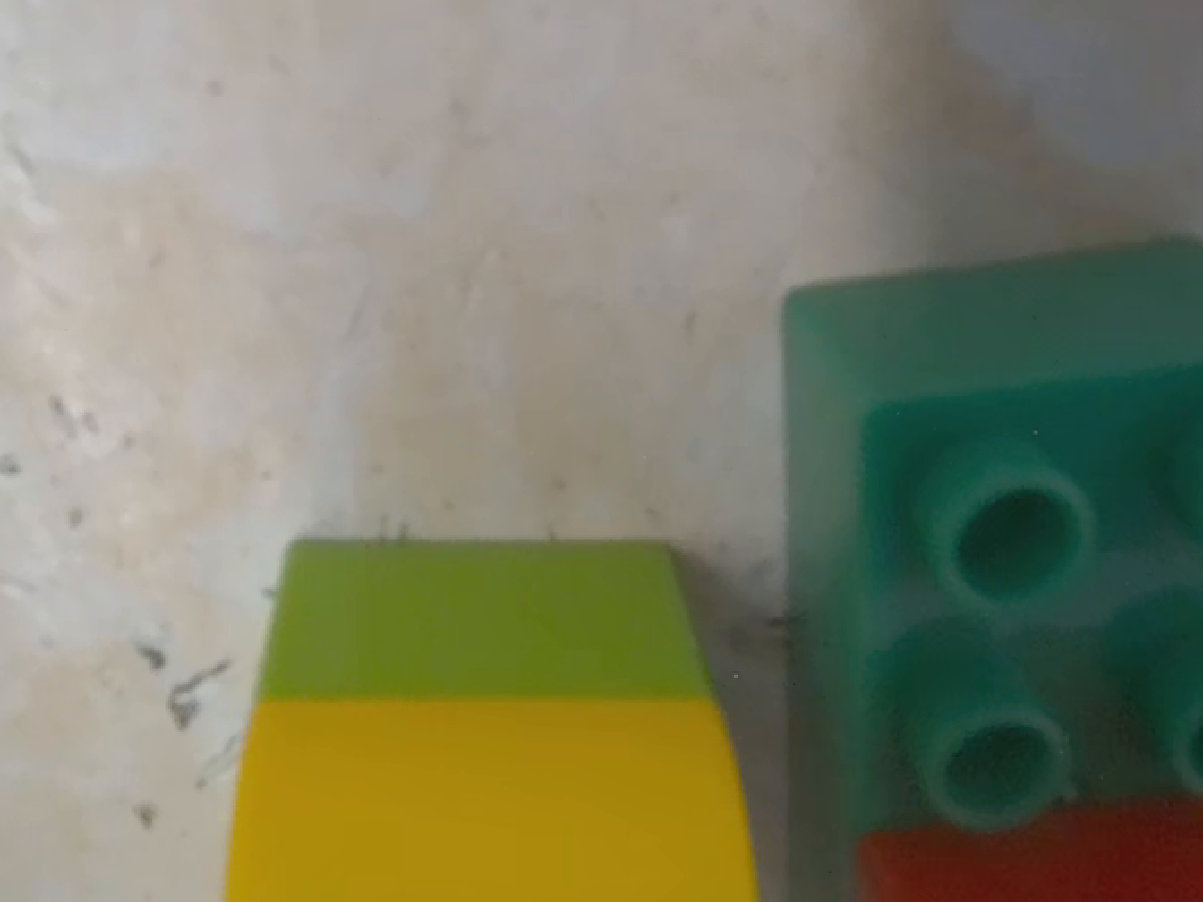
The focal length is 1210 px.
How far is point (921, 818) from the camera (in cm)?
7.9
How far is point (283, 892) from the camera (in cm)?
7.2
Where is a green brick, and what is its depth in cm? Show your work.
Position in the image: (401, 621)
Endpoints: (274, 619), (688, 619)
Size in pixels = 688 - 274 = 414 px
Real size ≈ 2.9 cm
Distance from the camera = focal length × real size / size in pixels = 1210 × 2.9 / 414 = 8.5 cm
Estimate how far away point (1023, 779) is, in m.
0.073
